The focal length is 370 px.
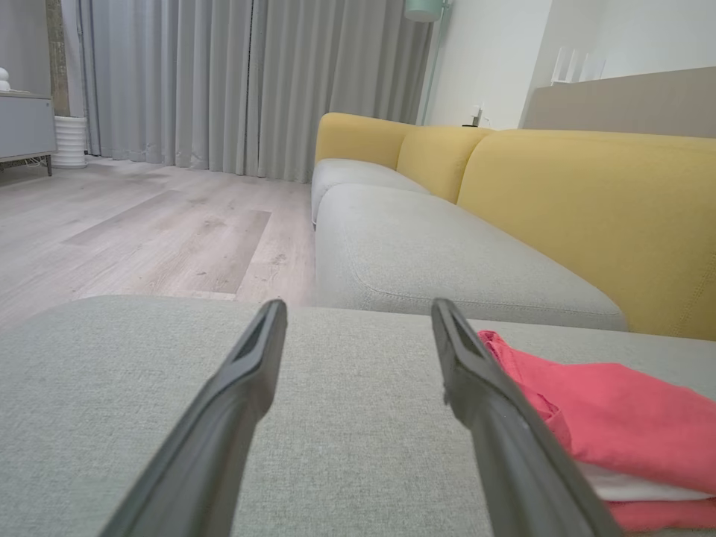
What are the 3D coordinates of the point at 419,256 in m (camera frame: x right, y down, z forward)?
(0.118, -0.022, 0.702)

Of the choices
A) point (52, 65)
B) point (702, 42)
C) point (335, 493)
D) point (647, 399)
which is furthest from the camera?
point (52, 65)

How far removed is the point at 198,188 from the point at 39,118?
0.967 metres

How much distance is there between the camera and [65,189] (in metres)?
2.091

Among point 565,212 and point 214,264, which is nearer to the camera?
point 565,212

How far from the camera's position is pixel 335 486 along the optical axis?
201 millimetres

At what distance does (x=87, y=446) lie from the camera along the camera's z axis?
8.09 inches

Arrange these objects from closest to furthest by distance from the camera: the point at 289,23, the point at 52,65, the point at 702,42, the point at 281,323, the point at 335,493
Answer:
the point at 281,323, the point at 335,493, the point at 702,42, the point at 52,65, the point at 289,23

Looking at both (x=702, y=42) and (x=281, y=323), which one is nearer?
(x=281, y=323)

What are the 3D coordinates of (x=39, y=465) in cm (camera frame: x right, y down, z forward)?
(-17.8, 10.9, 19.0)

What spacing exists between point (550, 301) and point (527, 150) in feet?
2.414

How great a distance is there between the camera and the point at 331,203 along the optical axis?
129.0 centimetres

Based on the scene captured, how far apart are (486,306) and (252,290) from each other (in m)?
0.864

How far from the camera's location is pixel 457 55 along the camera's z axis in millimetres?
2678

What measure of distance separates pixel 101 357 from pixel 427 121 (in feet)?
10.958

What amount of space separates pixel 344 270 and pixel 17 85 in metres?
3.014

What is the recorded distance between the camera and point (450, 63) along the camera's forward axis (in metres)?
2.813

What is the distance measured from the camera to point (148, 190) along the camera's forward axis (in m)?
2.392

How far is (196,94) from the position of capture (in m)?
3.225

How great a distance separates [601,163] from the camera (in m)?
0.875

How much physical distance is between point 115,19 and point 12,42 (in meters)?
0.950

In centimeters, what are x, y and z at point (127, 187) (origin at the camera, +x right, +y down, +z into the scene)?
(-151.2, -53.1, 237.8)
